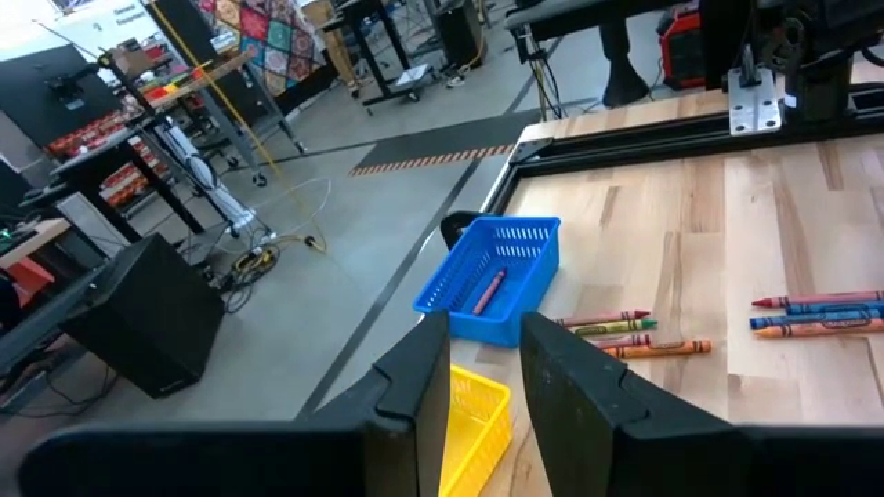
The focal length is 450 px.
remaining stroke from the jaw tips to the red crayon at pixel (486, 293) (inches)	14
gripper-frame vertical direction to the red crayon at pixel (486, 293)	down
